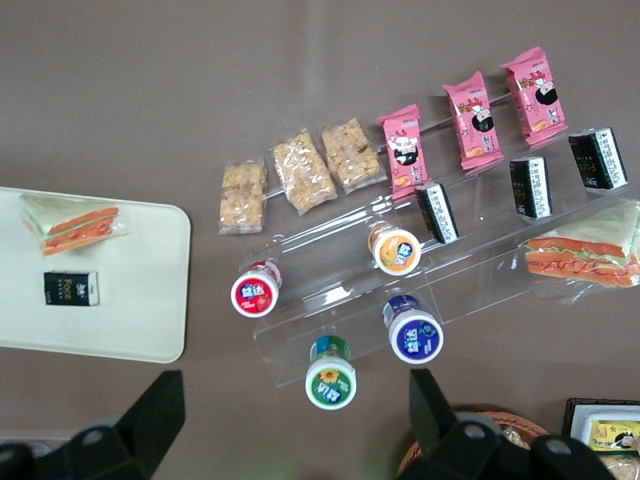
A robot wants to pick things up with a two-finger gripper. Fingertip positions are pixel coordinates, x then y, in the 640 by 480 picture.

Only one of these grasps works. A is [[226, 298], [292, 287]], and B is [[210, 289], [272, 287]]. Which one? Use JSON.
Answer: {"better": "A", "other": "finger_hits_object"}

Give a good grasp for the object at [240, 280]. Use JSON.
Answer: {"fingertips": [[233, 272], [283, 304]]}

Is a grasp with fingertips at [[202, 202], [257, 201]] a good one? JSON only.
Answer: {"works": false, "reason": "finger_hits_object"}

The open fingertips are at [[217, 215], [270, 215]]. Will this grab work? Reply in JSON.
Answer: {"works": true}

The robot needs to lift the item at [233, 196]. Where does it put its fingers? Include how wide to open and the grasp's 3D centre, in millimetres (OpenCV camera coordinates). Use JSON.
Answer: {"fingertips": [[216, 195], [271, 197]], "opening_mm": 84, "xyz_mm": [-122, -67, 587]}

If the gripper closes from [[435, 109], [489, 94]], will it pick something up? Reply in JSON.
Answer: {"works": true}

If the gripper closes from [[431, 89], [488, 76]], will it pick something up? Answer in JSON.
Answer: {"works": false, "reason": "off_balance"}

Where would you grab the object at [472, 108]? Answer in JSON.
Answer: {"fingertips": [[438, 122], [496, 128]]}

